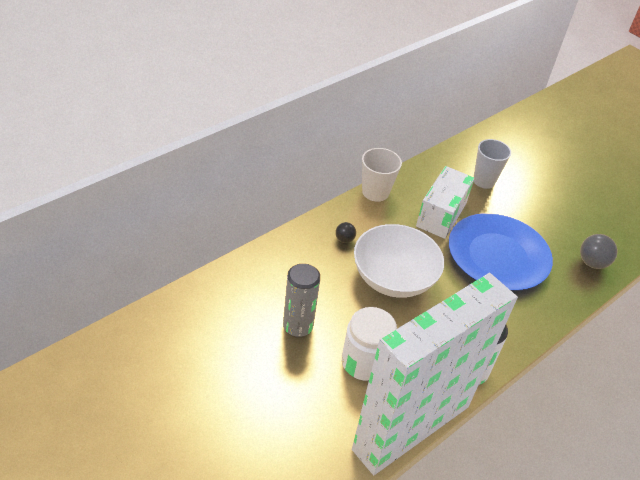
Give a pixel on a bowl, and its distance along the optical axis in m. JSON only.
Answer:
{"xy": [398, 260], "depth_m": 1.394}

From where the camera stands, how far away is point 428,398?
1.026 metres

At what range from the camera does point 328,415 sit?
1.159 m

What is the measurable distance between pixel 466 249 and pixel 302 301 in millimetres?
401

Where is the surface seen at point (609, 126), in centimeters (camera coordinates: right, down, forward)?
(68.5, -26.9, 176.5)

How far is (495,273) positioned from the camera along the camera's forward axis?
139.6 centimetres

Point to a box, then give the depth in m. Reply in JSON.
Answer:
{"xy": [444, 202], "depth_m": 1.417}

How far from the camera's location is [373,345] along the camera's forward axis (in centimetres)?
113.8

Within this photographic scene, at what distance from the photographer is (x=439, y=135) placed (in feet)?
6.769

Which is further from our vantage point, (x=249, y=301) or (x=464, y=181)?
(x=464, y=181)

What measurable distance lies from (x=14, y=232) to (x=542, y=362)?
1.473 meters

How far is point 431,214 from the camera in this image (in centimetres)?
142.9

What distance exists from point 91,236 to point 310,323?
46.6cm

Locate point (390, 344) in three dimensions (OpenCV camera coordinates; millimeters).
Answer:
(87, 129, 917)

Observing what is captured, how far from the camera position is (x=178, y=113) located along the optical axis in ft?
9.006

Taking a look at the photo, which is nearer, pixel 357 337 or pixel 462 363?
pixel 462 363

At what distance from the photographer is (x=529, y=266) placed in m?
1.414

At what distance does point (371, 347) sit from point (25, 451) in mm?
526

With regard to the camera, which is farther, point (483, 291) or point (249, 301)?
point (249, 301)
